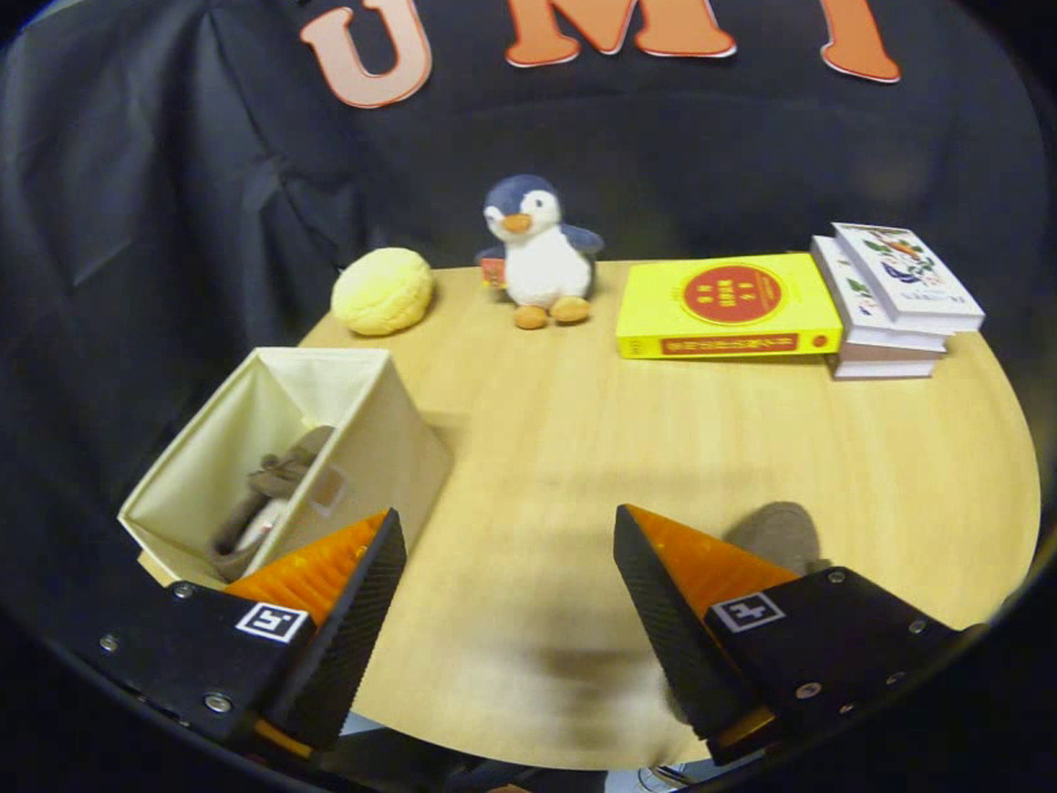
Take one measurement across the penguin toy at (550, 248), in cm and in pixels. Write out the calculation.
True span ≈ 13.4 cm
Edge pixels: (503, 259), (599, 237)
Span in the image = √((599 − 503)² + (259 − 237)²) = 98 px
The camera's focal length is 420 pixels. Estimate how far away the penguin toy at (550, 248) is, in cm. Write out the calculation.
Distance = focal length × true span ÷ span in the image = 420 × 13.4 ÷ 98 = 57.4 cm
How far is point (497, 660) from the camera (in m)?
0.249
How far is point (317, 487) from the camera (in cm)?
24.2
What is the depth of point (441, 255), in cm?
95.4
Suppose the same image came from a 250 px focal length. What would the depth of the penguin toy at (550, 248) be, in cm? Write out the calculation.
Distance = focal length × true span ÷ span in the image = 250 × 13.4 ÷ 98 = 34.2 cm
